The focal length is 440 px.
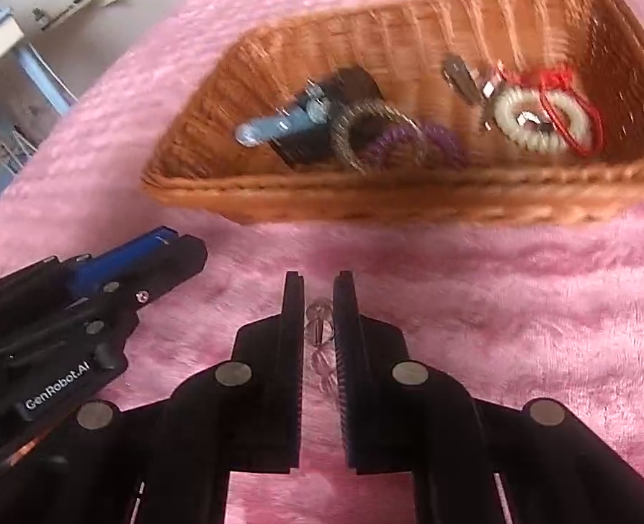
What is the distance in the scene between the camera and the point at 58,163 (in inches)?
17.45

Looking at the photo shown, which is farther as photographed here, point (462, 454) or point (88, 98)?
point (88, 98)

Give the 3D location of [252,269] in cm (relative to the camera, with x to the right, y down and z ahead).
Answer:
(-4.0, 0.5, 25.3)

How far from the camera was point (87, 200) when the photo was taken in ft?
1.188

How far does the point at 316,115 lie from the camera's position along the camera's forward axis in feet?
0.853

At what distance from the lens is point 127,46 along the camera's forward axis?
5.654 feet

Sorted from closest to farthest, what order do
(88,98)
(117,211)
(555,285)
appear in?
(555,285) → (117,211) → (88,98)

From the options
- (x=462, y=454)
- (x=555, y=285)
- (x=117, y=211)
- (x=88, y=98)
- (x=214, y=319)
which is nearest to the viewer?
(x=462, y=454)

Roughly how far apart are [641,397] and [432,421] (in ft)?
0.427

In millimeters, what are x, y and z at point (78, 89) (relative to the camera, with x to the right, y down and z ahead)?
(-1022, -678, 1548)

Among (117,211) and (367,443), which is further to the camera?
(117,211)

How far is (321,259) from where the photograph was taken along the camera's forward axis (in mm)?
240

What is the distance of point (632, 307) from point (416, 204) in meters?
0.110

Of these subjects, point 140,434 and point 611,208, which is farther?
point 611,208

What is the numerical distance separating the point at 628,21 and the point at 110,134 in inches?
18.77

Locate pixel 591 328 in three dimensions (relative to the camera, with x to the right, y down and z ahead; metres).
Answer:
(0.114, 0.033, 0.165)

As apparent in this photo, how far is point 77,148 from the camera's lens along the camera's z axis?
1.465 feet

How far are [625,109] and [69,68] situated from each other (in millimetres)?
1911

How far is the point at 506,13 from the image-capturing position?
0.247 m

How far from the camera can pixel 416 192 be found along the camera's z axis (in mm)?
169

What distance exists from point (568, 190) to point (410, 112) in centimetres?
14.9

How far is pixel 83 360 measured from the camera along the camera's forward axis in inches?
4.84
